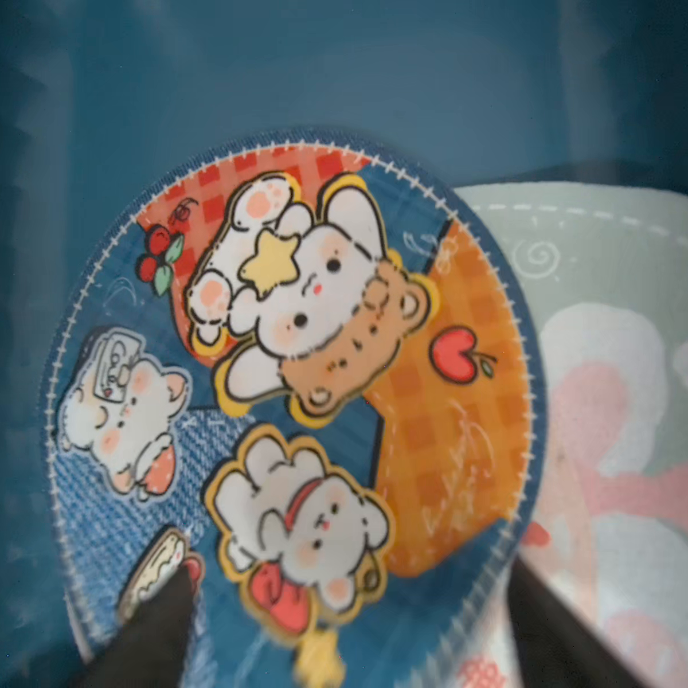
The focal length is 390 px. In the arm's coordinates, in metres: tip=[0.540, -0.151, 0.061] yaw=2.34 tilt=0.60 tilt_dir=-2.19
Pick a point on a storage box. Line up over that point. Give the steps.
Storage box: pixel (348, 72)
Going straight down, the gripper lands at: (362, 540)
Error right in the image ≈ -0.005 m
Error up in the image ≈ 0.155 m
Image right, in the arm's axes = (cos(yaw), sin(yaw)) = (cos(2.34), sin(2.34)) = (-0.696, 0.718)
Image up, in the arm's axes = (-sin(yaw), cos(yaw)) = (-0.718, -0.696)
Move = error right × image right + error up × image up = -0.005 × (-0.696, 0.718) + 0.155 × (-0.718, -0.696) = (-0.108, -0.111) m
Goal = tip + move = (0.540, -0.151) + (-0.108, -0.111) = (0.432, -0.262) m
Distance to move = √((-0.108)² + (-0.111)²) = 0.155 m
Lined up before moving (within 0.02 m)? 0.155 ≥ 0.02, so no
